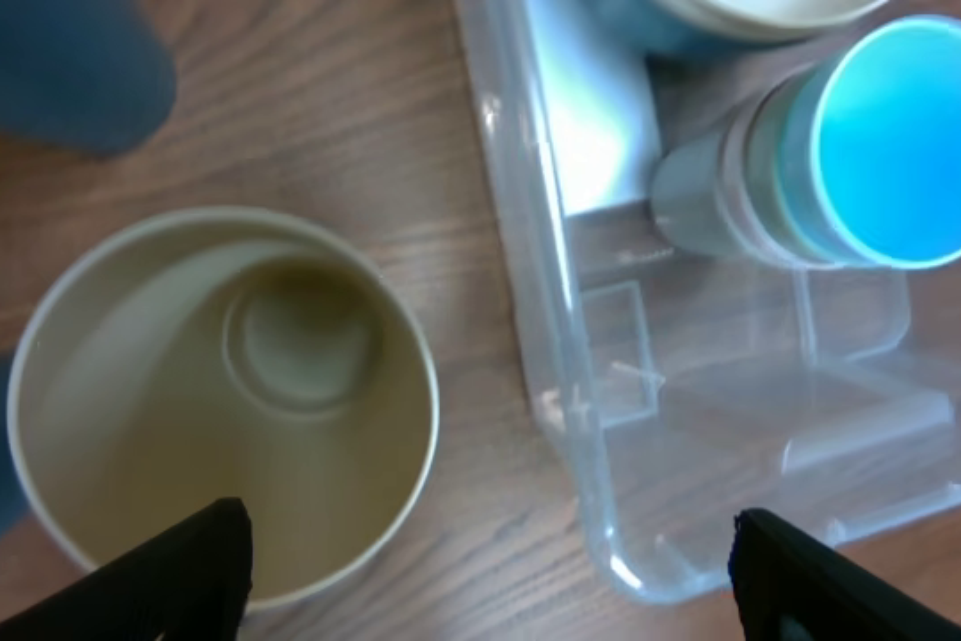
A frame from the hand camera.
10 inches forward along the gripper axis — would that still leave it short of the container @ (700, 415)? (yes/no) Answer: No
Along the gripper's pointing direction, would the light blue cup @ (906, 143) lie beyond a 11 inches advance? (yes/no) Answer: No
In the wrist camera image, what side-to-side and up-down translation aligns the tool tip with the light blue cup @ (906, 143)? Roughly is fine. Reply in plain English. Answer: Jog 6 inches to the right and 2 inches up.
Which direction and how far sideways to align the fingertips with the container @ (700, 415)? Roughly is fine. Reply in plain English. Answer: 5 inches to the right or so.
